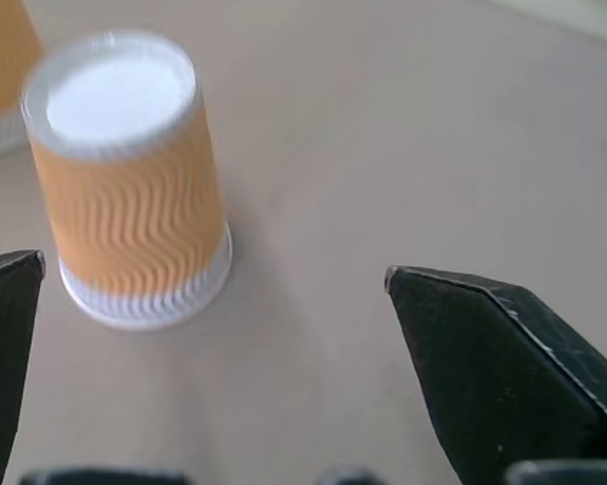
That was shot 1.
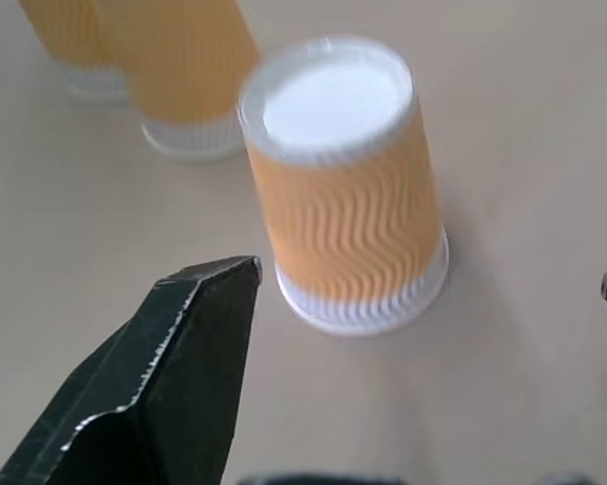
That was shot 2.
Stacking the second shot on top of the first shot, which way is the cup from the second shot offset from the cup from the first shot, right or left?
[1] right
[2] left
1
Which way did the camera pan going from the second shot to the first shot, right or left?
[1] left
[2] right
2
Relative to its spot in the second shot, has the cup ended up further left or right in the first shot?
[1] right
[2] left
2
